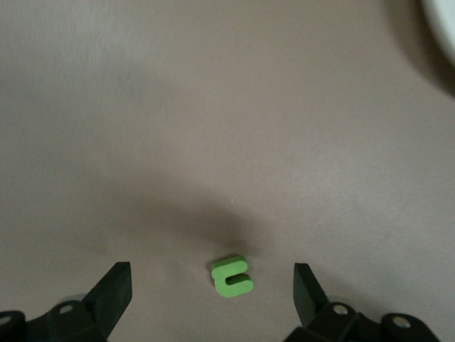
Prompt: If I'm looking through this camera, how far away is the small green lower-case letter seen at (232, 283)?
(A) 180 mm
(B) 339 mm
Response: (A)

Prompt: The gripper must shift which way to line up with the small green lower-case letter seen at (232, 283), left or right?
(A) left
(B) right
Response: (B)

